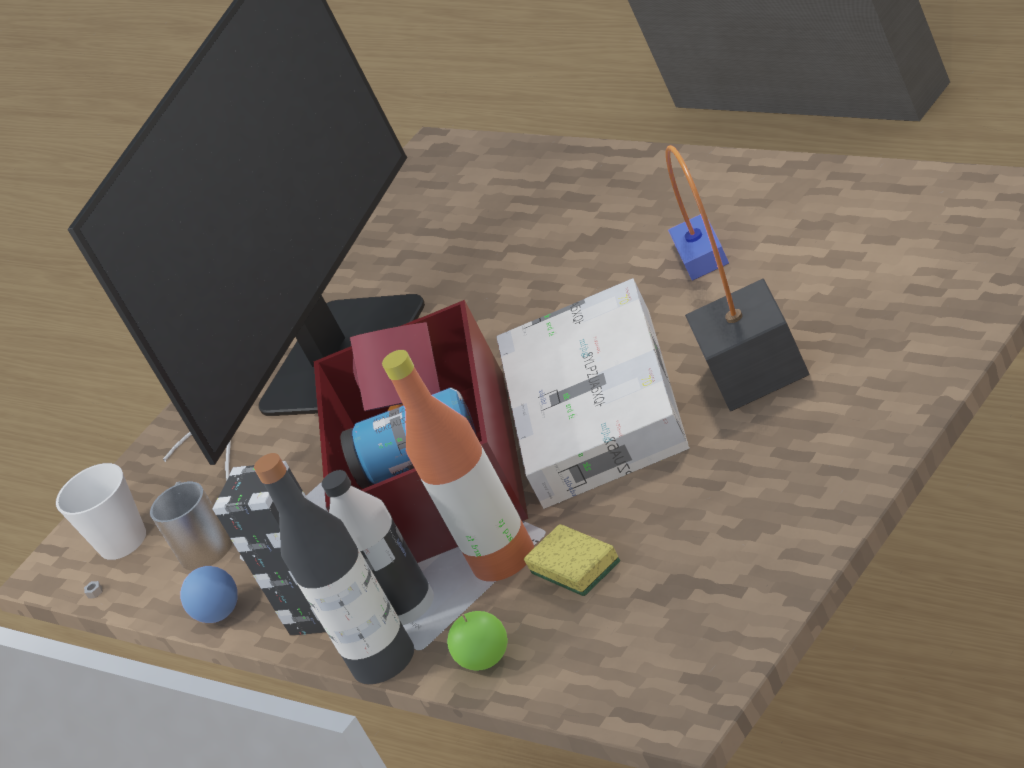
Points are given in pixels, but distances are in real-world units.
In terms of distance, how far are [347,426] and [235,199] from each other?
0.31 m

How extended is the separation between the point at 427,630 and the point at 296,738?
695mm

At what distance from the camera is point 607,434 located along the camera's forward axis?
135.26 inches

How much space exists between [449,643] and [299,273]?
709mm

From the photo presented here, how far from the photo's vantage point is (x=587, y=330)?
361.3cm

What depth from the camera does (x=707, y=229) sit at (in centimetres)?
339.9

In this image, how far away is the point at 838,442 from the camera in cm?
334.6

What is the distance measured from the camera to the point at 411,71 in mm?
5806

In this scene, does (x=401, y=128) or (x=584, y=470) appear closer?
(x=584, y=470)

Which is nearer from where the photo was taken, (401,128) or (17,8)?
(401,128)

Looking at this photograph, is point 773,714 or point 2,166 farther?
point 2,166

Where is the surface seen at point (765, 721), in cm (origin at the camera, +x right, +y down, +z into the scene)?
(33.6, 44.7, 401.2)

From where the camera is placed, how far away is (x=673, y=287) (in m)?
3.71

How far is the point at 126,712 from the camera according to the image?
287.9 cm

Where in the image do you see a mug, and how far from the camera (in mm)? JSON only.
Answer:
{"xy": [373, 356], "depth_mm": 3517}

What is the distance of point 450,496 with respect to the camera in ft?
10.92

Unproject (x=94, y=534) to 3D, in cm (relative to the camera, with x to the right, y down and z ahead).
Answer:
(-51.1, 18.4, 370.7)

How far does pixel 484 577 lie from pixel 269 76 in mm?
757
